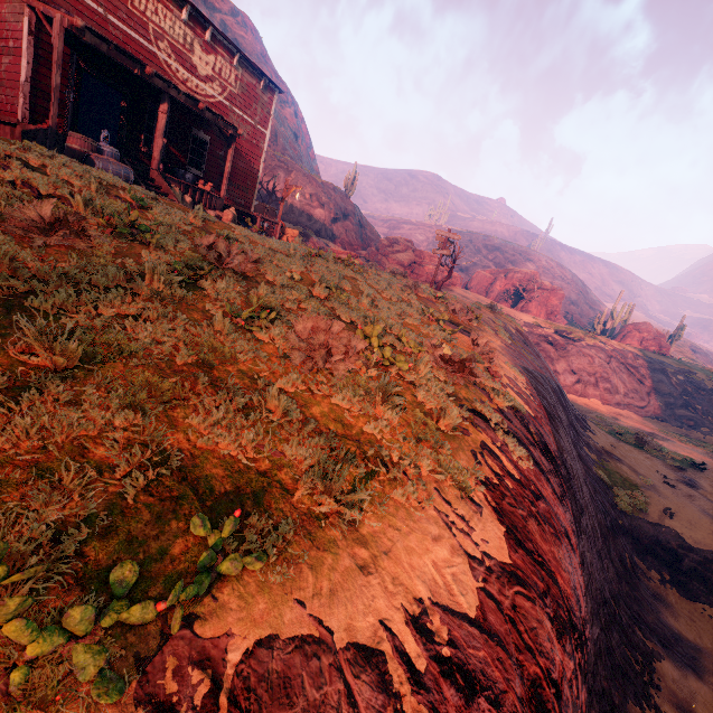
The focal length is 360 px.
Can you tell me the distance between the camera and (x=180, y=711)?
1880 millimetres

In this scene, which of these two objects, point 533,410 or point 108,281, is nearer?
point 108,281

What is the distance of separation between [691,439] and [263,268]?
34914mm

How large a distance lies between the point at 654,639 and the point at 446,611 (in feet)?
34.8

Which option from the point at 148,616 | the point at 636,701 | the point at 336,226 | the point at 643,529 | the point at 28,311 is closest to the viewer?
the point at 148,616

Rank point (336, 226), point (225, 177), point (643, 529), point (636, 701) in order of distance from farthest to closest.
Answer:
point (336, 226) → point (225, 177) → point (643, 529) → point (636, 701)

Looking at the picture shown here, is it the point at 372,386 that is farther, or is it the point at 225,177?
the point at 225,177

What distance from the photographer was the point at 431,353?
7.52 metres

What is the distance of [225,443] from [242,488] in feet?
1.62

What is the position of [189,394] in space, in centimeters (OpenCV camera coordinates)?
(-174, 40, 374)

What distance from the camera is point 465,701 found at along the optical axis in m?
2.65

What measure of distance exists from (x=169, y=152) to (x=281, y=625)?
17.4 m

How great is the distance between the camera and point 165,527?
8.46 feet

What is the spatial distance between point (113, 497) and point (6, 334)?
214 centimetres

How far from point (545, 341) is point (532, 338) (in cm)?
130

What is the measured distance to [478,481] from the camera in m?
4.99

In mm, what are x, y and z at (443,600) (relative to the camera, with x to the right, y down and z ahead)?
(765, 2135, 3142)

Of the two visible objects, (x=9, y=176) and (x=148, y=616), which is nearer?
(x=148, y=616)

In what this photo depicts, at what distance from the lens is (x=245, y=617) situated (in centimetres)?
233

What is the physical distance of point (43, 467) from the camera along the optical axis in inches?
97.7

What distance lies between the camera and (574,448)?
13.3 metres

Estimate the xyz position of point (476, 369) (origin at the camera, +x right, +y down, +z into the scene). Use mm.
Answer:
(2468, 272, 7383)

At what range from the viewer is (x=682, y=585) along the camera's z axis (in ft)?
38.7
